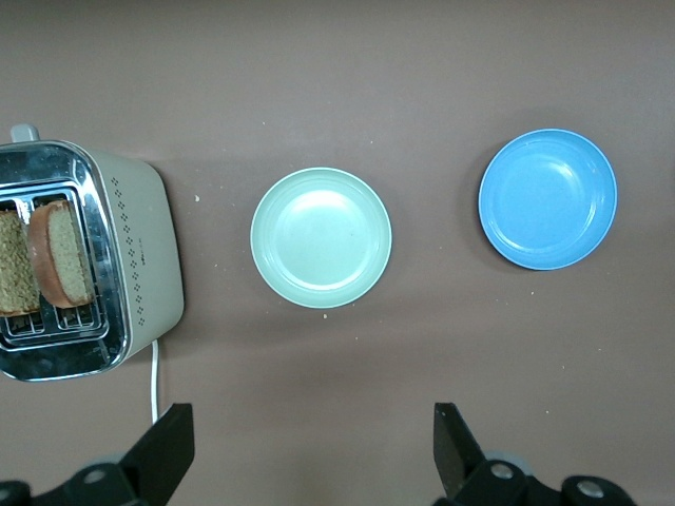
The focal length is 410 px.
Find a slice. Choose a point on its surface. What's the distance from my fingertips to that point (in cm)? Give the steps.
Where the fingertips would meet: at (315, 411), depth ≈ 16.4 cm
Slice: at (57, 255), depth ≈ 38.5 cm
Forward = object depth − fingertip depth = 38.5 − 16.4 = 22.1 cm
Right of the fingertips ≈ -25.9 cm
Down from the fingertips ≈ -6.4 cm
Total distance = √(forward² + right² + down²) = √(22.1² + (-25.9)² + (-6.4)²) = 34.6 cm
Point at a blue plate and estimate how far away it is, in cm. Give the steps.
Position in the image: (546, 197)
Edge pixels: (497, 249), (598, 148)
Size in the image = √((598 − 497)² + (249 − 148)²) = 143 px
Actual size ≈ 19.6 cm
Distance from the camera = focal length × actual size ÷ size in the image = 410 × 19.6 ÷ 143 = 56.2 cm
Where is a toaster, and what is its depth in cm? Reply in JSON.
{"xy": [116, 194], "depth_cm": 43.6}
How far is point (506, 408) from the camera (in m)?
0.63
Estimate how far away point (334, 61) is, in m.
0.57
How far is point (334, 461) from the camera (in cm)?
63.7
